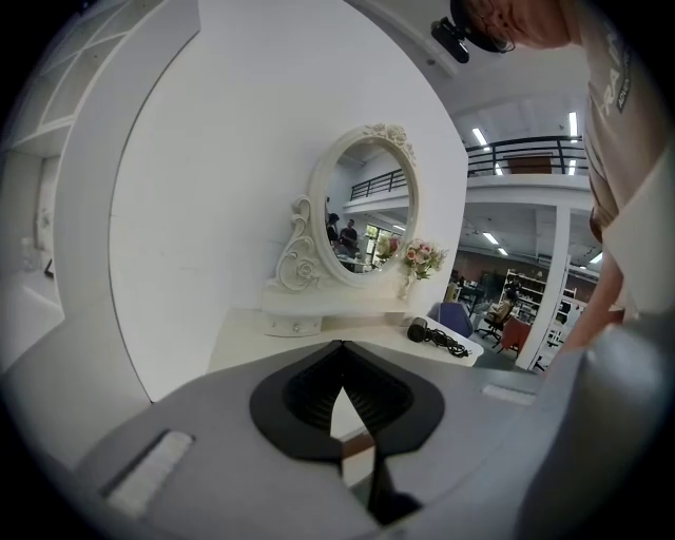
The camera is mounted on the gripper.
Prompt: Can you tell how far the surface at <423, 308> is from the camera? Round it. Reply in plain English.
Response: 39 in from the camera.

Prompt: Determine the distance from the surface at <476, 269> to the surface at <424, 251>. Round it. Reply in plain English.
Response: That's roughly 268 in.

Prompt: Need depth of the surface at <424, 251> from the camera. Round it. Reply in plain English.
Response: It's roughly 23 in from the lens.

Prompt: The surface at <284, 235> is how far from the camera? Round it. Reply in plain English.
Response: About 20 in from the camera.

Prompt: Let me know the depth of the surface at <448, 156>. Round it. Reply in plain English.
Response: The surface at <448, 156> sits about 32 in away.

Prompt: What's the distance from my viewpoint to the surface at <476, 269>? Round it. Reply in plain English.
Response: It's 201 in away.

